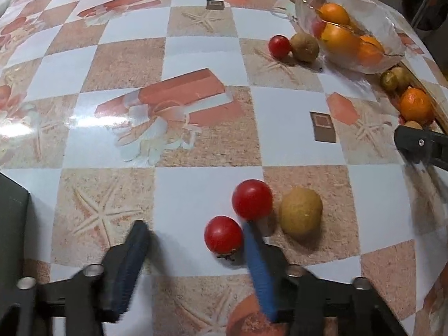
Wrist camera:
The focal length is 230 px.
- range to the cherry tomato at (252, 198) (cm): 11.2
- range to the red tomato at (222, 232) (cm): 11.0
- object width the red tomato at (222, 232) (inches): 0.7
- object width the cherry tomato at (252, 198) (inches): 0.8
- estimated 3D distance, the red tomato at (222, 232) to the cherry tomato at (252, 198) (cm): 2.2
